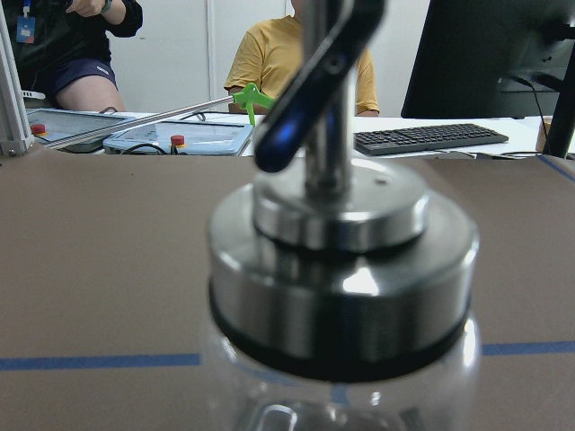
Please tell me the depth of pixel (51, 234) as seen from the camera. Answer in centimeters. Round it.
40
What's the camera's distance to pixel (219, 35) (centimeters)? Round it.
231
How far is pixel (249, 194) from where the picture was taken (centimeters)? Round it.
29
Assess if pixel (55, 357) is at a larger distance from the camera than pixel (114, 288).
no
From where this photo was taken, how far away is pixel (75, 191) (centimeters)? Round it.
49
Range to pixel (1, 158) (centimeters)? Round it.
56
